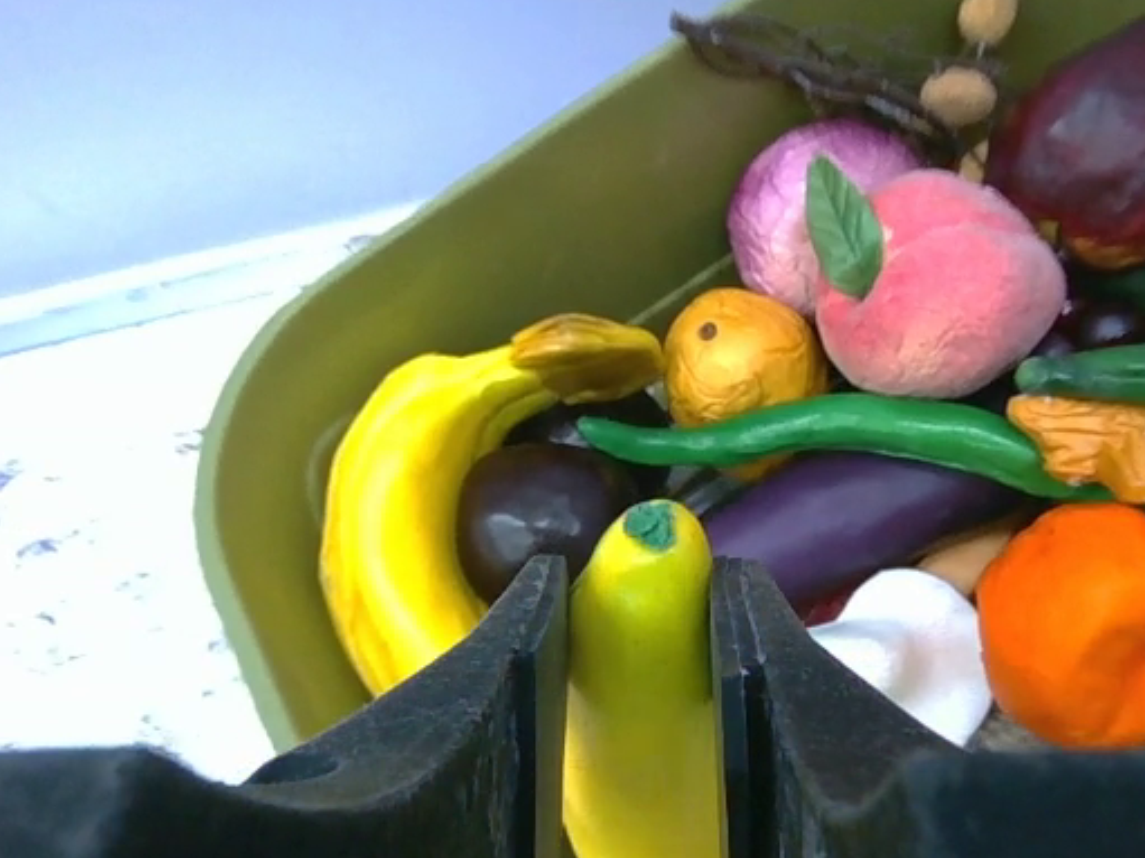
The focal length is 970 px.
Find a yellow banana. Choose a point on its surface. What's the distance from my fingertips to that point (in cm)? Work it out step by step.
Where the fingertips would meet: pixel (648, 577), depth ≈ 14.9 cm
Yellow banana: pixel (444, 406), depth ≈ 31.4 cm
Forward = object depth - fingertip depth = 31.4 - 14.9 = 16.5 cm
Right of the fingertips ≈ -7.3 cm
Down from the fingertips ≈ -3.5 cm
Total distance = sqrt(forward^2 + right^2 + down^2) = sqrt(16.5^2 + (-7.3)^2 + (-3.5)^2) = 18.4 cm
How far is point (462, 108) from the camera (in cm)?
47.8
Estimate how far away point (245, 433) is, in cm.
29.2
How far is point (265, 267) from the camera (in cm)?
53.5
